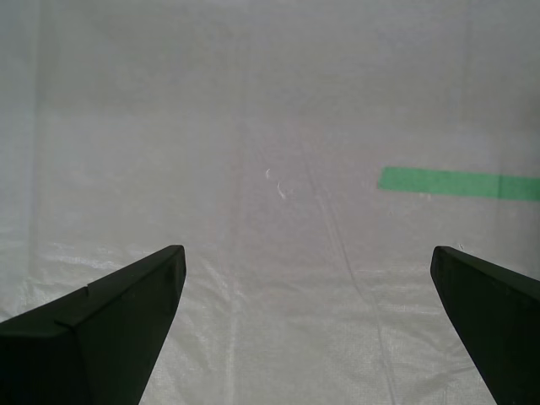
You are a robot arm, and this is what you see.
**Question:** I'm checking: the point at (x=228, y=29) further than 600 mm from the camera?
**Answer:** no

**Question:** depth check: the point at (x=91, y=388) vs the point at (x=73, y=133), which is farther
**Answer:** the point at (x=73, y=133)

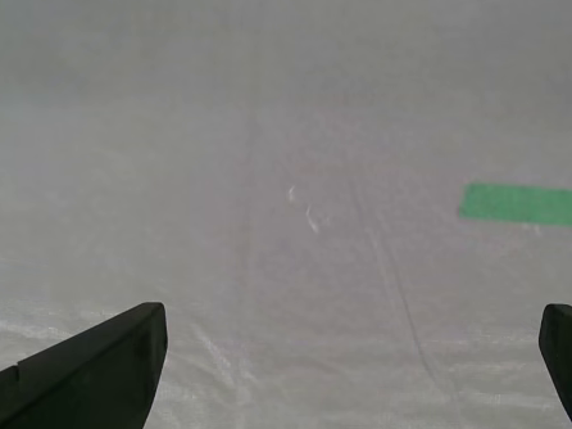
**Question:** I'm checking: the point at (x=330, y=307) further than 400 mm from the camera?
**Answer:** no

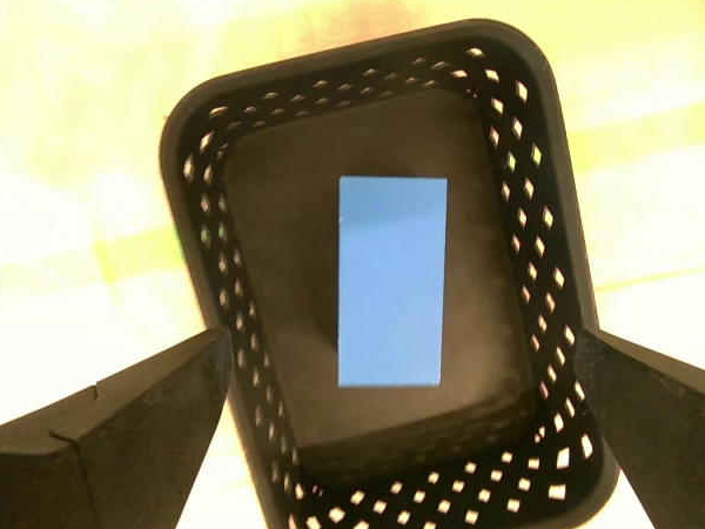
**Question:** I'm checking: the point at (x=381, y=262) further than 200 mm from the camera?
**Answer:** no

